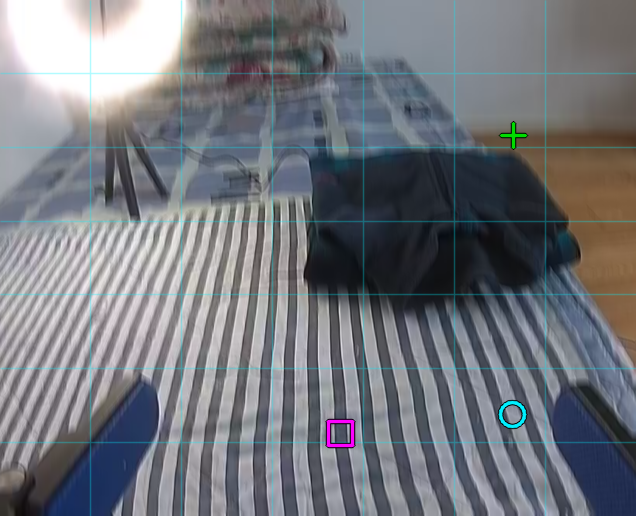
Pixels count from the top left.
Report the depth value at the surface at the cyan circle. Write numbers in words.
Thirty-seven centimetres.
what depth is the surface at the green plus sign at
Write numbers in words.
One hundred seventy-five centimetres.
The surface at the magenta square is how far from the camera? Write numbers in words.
Thirty-eight centimetres.
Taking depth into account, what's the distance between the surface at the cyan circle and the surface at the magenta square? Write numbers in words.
Fifteen centimetres.
